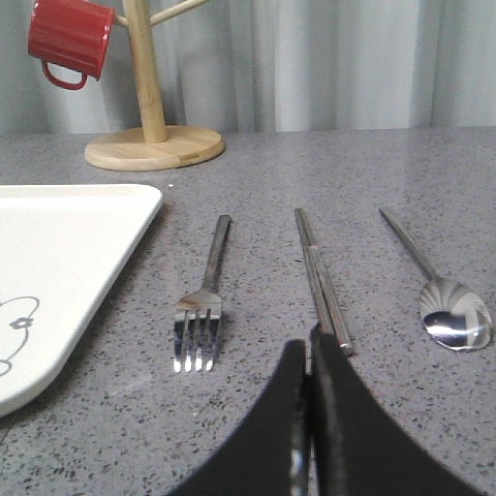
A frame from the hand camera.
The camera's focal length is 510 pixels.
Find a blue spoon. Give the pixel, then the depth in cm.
This photo doesn't show any blue spoon.
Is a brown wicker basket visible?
no
Is the spoon located at (x=453, y=319) positioned to the left or right of the gripper in this frame?
The answer is right.
